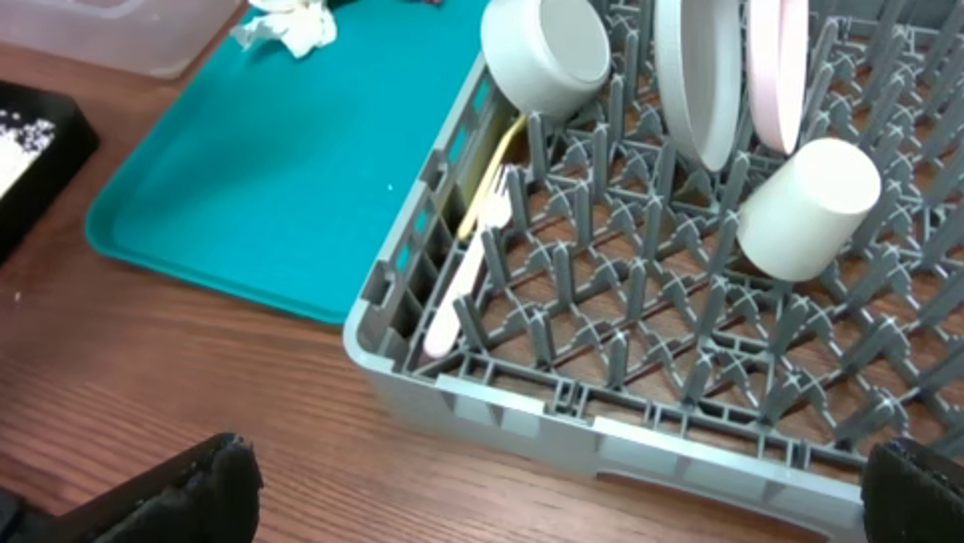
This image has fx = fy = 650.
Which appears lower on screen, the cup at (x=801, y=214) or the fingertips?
the fingertips
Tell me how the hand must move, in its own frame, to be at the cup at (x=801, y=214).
right 152 mm / down 89 mm / forward 309 mm
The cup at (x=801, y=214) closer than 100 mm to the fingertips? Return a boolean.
false
